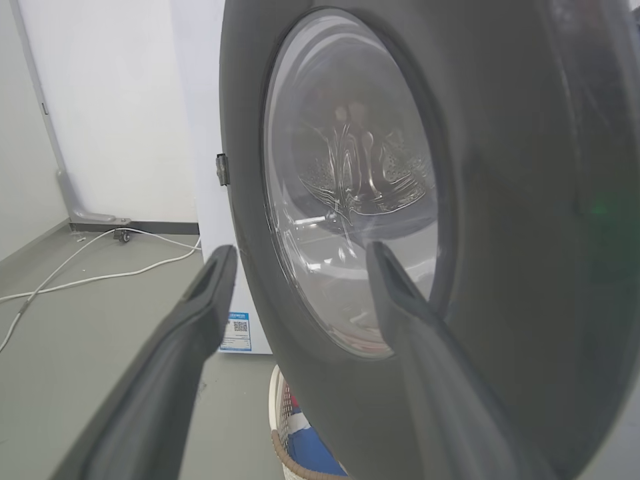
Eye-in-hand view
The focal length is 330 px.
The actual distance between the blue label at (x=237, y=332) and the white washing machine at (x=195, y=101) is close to eighteen inches.
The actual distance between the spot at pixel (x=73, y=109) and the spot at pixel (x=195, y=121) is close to thirty-three inches.
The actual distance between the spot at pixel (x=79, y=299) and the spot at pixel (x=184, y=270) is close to twelve inches.
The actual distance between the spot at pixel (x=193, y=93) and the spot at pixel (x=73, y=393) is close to twenty-six inches.
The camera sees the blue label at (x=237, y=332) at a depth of twenty-seven inches.
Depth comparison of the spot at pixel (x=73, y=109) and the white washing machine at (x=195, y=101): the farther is the spot at pixel (x=73, y=109).
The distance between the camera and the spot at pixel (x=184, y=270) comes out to forty-one inches.
